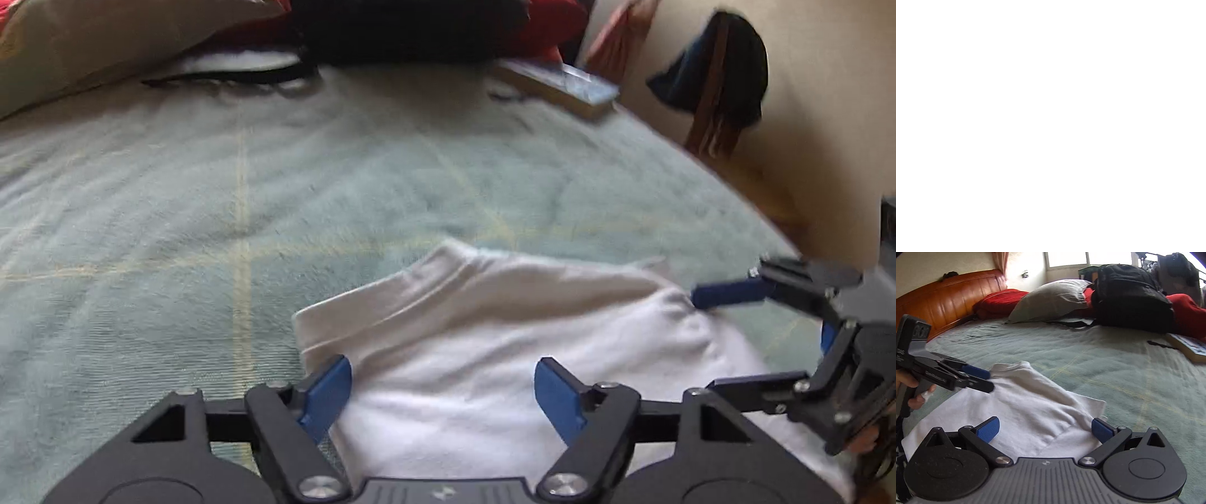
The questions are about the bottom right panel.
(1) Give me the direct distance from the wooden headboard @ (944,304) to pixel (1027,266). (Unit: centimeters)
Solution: The distance is about 152.6 centimeters.
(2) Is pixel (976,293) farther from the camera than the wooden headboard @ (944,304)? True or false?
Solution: True.
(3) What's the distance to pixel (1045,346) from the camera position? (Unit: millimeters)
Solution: It's about 376 millimeters away.
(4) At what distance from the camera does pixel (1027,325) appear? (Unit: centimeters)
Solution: It's about 62.7 centimeters away.
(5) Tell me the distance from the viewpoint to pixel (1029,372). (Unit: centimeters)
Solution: Looks like 23.6 centimeters.
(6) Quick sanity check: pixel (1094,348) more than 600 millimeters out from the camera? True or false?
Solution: False.
